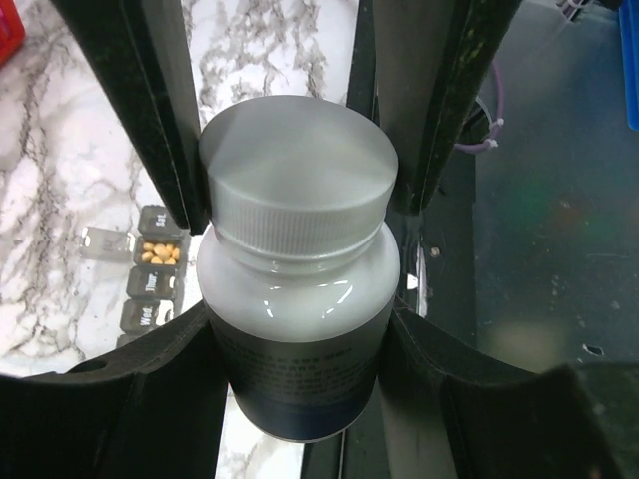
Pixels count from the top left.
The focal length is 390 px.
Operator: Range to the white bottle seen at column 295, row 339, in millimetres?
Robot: approx. 84 millimetres
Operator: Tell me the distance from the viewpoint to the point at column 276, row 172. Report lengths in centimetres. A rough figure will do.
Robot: approx. 7 centimetres
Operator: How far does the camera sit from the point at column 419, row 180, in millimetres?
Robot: approx. 72 millimetres
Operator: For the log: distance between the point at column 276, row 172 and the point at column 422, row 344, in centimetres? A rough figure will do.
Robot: approx. 5 centimetres
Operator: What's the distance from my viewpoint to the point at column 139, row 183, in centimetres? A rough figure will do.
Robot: approx. 38 centimetres
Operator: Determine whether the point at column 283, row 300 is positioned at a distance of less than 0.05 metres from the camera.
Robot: no
